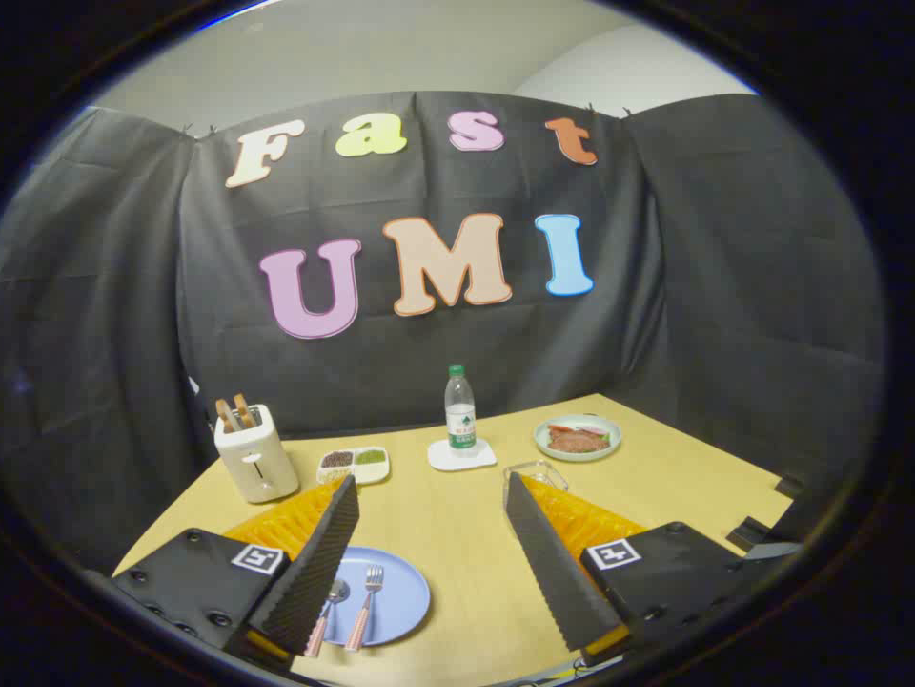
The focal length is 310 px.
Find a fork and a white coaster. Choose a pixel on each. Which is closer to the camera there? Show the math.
Fork: at (374, 583), depth ≈ 30.5 cm
White coaster: at (450, 461), depth ≈ 65.4 cm
Compare the depths: 30.5 < 65.4
Closer: fork
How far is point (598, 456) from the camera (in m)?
0.550
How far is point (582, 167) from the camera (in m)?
0.856
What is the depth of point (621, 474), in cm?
48.9
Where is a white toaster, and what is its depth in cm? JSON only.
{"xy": [254, 459], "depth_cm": 47.4}
